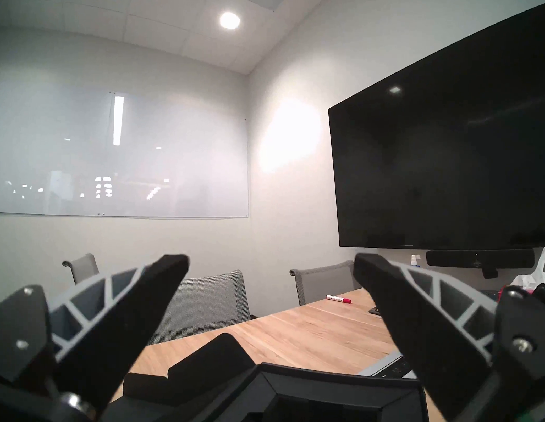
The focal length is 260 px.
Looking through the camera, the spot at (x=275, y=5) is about 1.976 m away.
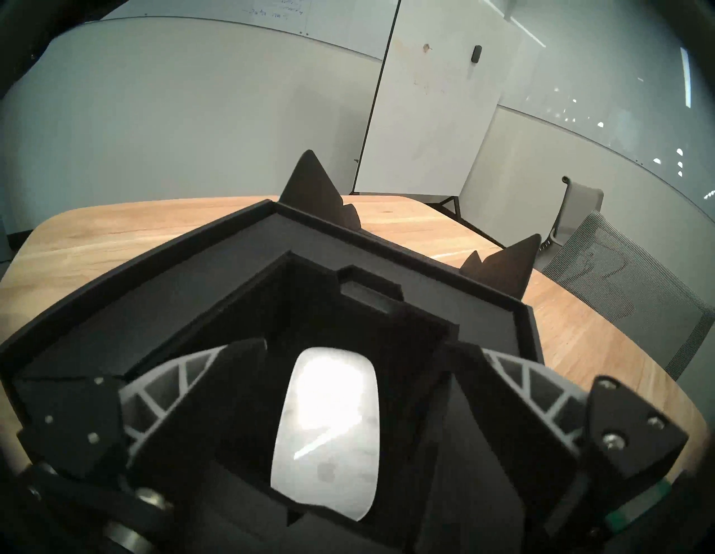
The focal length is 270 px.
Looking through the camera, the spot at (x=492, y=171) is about 2.387 m away.
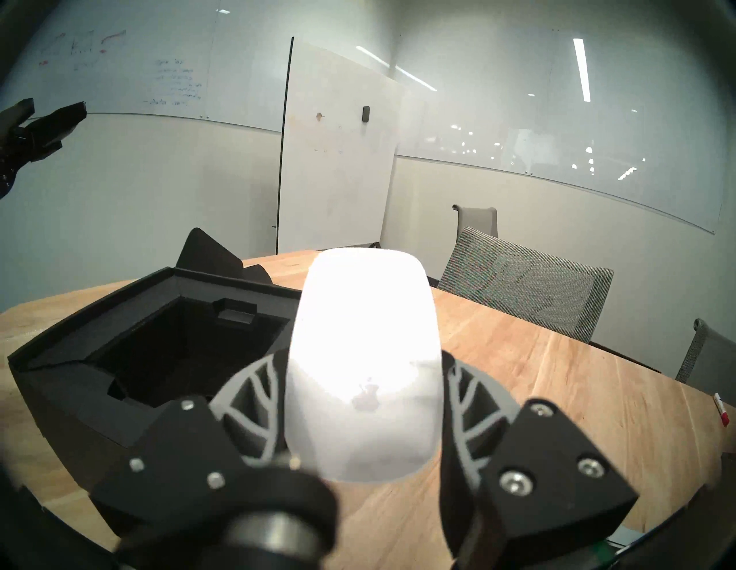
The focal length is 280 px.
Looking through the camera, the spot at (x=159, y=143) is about 1.430 m away.
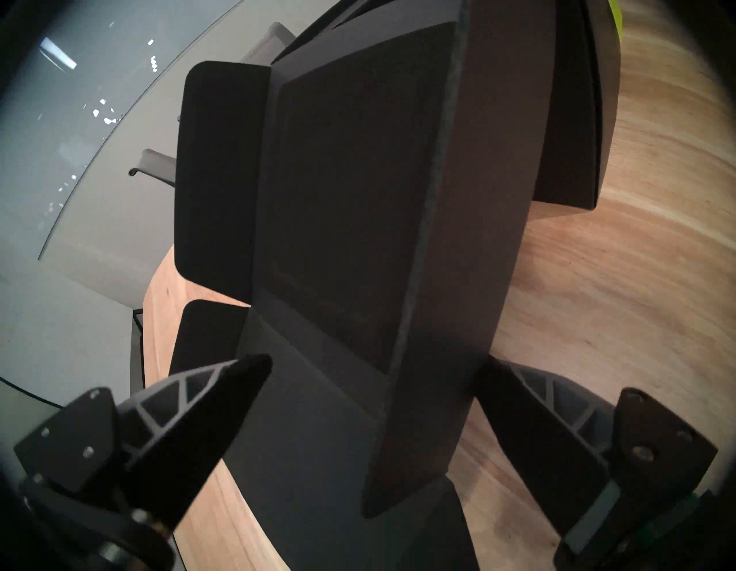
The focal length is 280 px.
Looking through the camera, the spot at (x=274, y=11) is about 1.843 m away.
